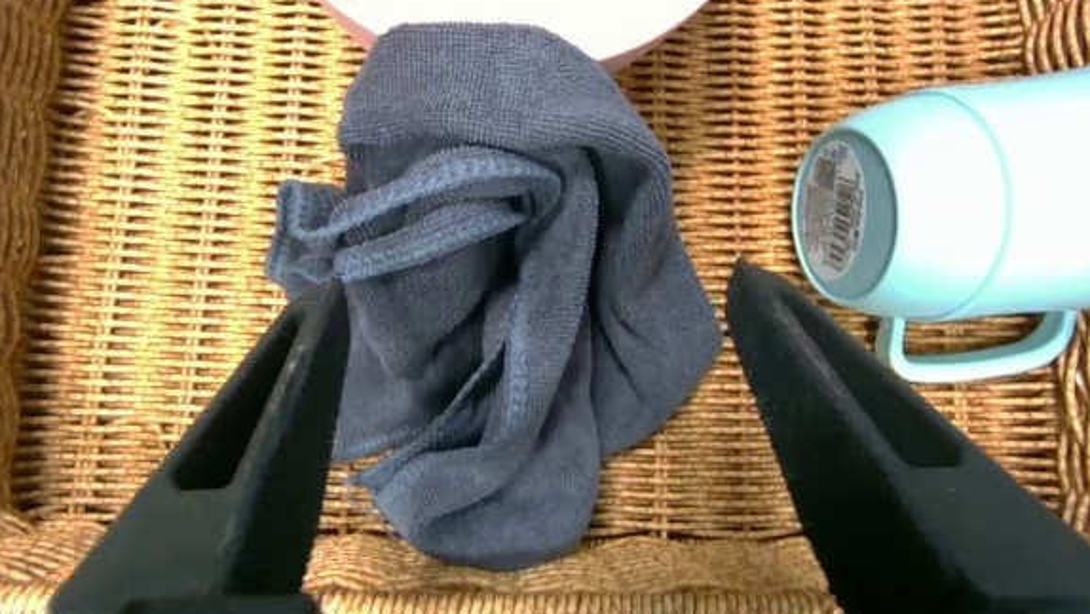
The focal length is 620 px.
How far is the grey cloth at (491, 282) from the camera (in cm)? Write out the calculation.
True size ≈ 14.5 cm
Endpoints: (399, 27), (582, 533)
Size in the image = √((582 - 399)² + (533 - 27)²) = 538 px
Depth = focal length × true size / size in the image = 620 × 14.5 / 538 = 16.7 cm
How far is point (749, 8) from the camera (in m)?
0.246
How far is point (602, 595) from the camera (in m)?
0.162
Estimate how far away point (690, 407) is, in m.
0.227
